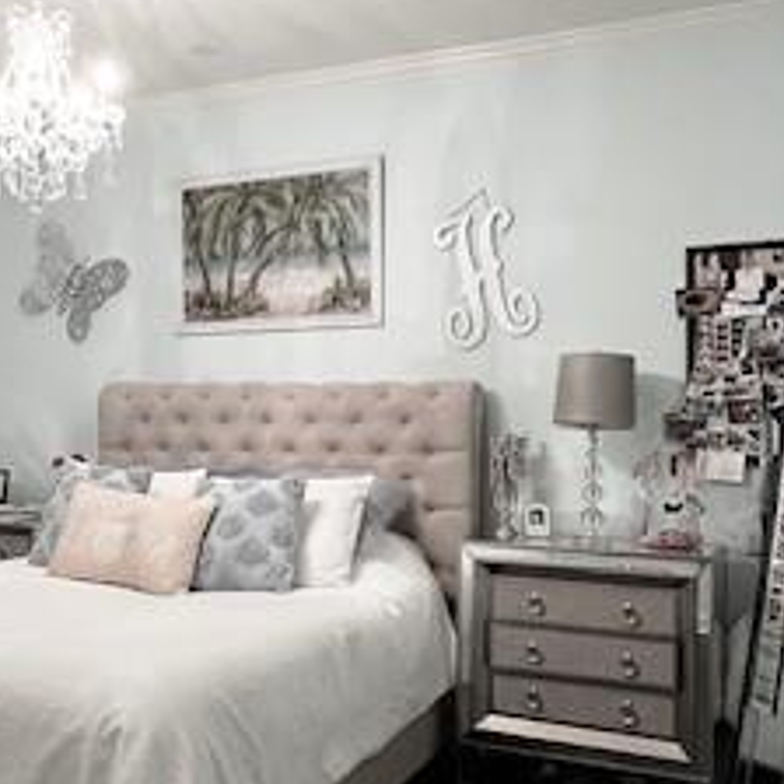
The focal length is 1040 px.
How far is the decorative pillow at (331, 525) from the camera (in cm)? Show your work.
Endpoints: (339, 477), (332, 587)
True size ≈ 38.2 cm
Size in the image = sqrt((339 - 332)^2 + (587 - 477)^2) = 110 px
Distance from the camera = focal length * true size / size in the image = 1040 * 38.2 / 110 = 361.2 cm
